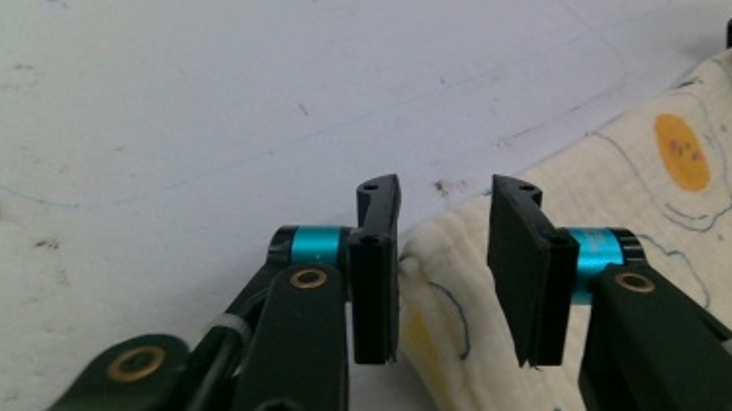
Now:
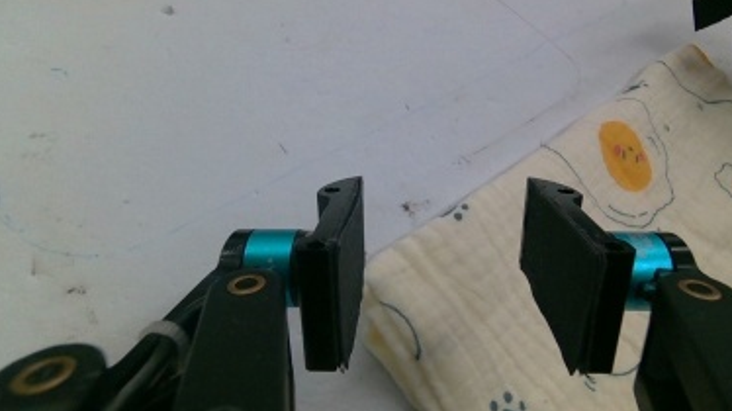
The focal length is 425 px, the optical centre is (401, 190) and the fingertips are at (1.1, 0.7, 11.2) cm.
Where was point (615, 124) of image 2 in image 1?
[671, 117]
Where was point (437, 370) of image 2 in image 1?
[483, 374]
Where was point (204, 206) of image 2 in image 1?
[209, 163]
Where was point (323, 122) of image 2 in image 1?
[350, 86]
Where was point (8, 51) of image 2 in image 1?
out of view
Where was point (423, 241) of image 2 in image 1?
[463, 222]
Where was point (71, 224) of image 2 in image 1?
[51, 167]
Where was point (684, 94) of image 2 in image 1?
out of view
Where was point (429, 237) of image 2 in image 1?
[473, 216]
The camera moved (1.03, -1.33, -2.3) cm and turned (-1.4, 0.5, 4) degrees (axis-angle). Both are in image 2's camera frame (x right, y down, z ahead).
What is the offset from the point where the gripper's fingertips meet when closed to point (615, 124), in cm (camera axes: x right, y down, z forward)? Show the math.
In image 1: (671, 117)
Lens distortion: small
With the camera's turn undone = (671, 117) rotated by (1.4, -0.5, -4) degrees = (661, 88)
Disparity in x = 661 - 615 = 46 px
Pixels from centre = 661 - 401 = 260 px
Depth = (focal length · move right - pixels from centre · move ahead) / disparity = (425 · 1.03 - 260 · (-2.3)) / 46 = (437.75 - (-598)) / 46 = 1035.75 / 46 = 22.5 cm
Right of the camera = (x - centre x) · depth / focal length = (615 - 401) · 22.5 / 425 = 11.3 cm
Down from the camera = (y - centre y) · depth / focal length = (124 - 190) · 22.5 / 425 = -3.5 cm
From the fingertips = (right, down, depth) - fingertips = (11.3, -3.5, 22.5) - (1.1, 0.7, 11.2) = (10.2, -4.2, 11.3) cm
Between the fingers? no
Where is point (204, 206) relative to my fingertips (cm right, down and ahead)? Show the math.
In image 1: (209, 163)
Lens distortion: small
With the camera's turn undone = (209, 163) rotated by (1.4, -0.5, -4) degrees = (202, 166)
Disparity in y = 166 - 206 = -40 px
Pixels from centre = 166 - 190 = -24 px
Depth = (focal length · move down - pixels from centre · move ahead) / disparity = (425 · (-1.33) - (-24) · (-2.3)) / (-40) = (-565.25 - 55.2) / (-40) = -620.45 / (-40) = 15.5 cm
Right of the camera = (x - centre x) · depth / focal length = (204 - 401) · 15.5 / 425 = -7.2 cm
Down from the camera = (y - centre y) · depth / focal length = (206 - 190) · 15.5 / 425 = 0.6 cm
From the fingertips = (right, down, depth) - fingertips = (-7.2, 0.6, 15.5) - (1.1, 0.7, 11.2) = (-8.3, -0.1, 4.3) cm
Between the fingers? no
